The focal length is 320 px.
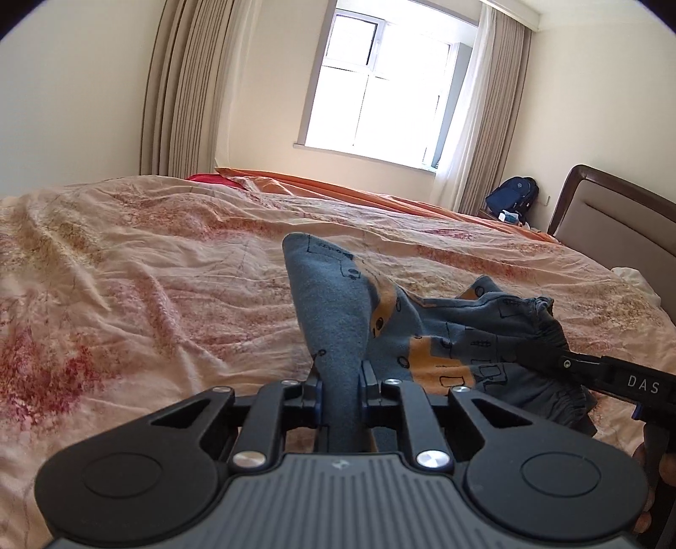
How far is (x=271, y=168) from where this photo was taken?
2379 mm

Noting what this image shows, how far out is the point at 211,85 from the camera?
71.50 inches

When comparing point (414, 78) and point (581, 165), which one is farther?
point (414, 78)

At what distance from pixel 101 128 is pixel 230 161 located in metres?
1.122

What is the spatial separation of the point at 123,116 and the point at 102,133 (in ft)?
0.938

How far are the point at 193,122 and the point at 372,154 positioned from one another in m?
1.567

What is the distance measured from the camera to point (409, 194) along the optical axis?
267.3cm

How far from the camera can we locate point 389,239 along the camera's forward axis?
1.802ft

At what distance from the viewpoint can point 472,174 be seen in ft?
8.047

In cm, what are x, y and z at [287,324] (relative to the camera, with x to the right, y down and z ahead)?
(-5.1, 3.0, 29.3)

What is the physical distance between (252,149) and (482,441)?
8.592ft

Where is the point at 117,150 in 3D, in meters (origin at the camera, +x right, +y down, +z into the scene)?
(-1.564, -0.999, 1.614)

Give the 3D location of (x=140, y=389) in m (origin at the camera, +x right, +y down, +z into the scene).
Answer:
(-0.151, 0.073, 0.194)

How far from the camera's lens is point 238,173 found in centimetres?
130.4

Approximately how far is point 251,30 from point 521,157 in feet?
8.040

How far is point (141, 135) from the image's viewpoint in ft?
6.166

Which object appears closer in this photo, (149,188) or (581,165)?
(149,188)

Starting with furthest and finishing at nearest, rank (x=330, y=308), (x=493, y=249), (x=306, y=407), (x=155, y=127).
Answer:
(x=155, y=127)
(x=493, y=249)
(x=330, y=308)
(x=306, y=407)

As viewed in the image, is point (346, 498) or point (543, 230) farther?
point (543, 230)

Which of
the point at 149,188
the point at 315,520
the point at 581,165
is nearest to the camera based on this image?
the point at 315,520

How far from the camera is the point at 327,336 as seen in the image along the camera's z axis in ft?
0.460

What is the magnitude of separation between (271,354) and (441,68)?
364.1 centimetres

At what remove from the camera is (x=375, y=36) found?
2.414 meters
